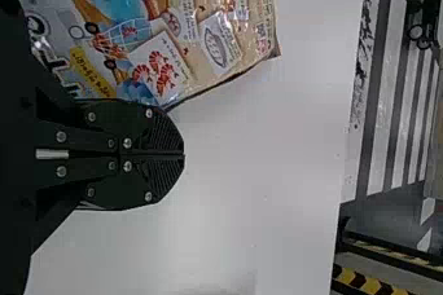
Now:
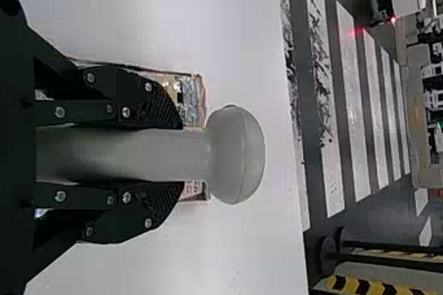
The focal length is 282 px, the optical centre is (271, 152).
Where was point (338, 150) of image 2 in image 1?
[361, 140]
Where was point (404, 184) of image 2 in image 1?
[416, 190]
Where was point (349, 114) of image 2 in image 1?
[379, 104]
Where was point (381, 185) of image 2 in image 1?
[393, 186]
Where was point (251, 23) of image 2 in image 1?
out of view
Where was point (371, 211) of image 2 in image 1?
[378, 209]
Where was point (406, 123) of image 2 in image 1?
[431, 129]
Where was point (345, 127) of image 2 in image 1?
[372, 118]
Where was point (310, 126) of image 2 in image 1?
hidden
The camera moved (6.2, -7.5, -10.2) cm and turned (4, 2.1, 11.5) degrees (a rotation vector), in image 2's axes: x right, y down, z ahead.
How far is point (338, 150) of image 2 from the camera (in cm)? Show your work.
Match in image 1: (361, 140)
Lens distortion: small
With the camera's turn undone = (361, 140) rotated by (-4, -2.1, -11.5) degrees = (347, 143)
Shift in x = 347 − 338 = 9 px, too small to triangulate
Depth by eye ≈ 278.3 cm
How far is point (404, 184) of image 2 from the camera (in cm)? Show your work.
Match in image 1: (416, 190)
Lens distortion: small
With the camera's turn undone = (416, 190) rotated by (-4, -2.1, -11.5) degrees = (411, 181)
Shift in x = 411 − 404 = 7 px, too small to triangulate
Depth by eye ≈ 519.2 cm
